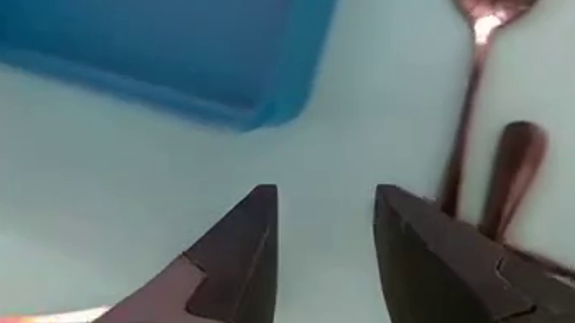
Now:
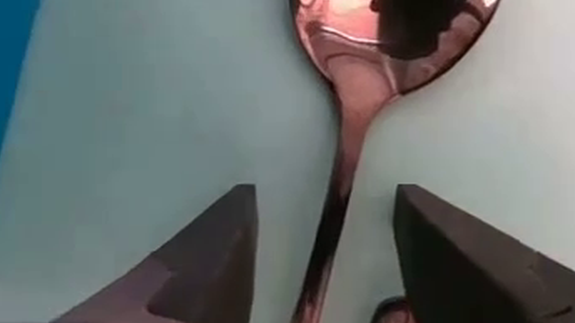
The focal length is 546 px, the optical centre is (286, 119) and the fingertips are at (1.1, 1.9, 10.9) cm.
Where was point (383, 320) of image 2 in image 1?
[513, 130]
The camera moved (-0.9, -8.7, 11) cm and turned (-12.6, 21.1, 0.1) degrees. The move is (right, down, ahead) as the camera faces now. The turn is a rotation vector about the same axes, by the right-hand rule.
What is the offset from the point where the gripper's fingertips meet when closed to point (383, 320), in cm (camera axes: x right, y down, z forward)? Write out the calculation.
Same point in image 1: (513, 130)
Lens distortion: small
With the camera's turn undone = (513, 130) rotated by (12.6, -21.1, -0.1) degrees = (301, 11)
Shift in y = 11 - 320 = -309 px
Pixels from centre = 11 - 119 = -108 px
Depth = (focal length × move down - pixels from centre × move ahead) / shift = (546 × (-8.7) - (-108) × 11) / (-309) = (-4750.2 - (-1188)) / (-309) = -3562.2 / (-309) = 11.5 cm
Right of the camera = (x - centre x) × depth / focal length = (383 - 286) × 11.5 / 546 = 2.0 cm
Down from the camera = (y - centre y) × depth / focal length = (320 - 119) × 11.5 / 546 = 4.2 cm
From the fingertips = (right, down, depth) - fingertips = (2.0, 4.2, 11.5) - (1.1, 1.9, 10.9) = (0.9, 2.3, 0.6) cm
Between the fingers? no
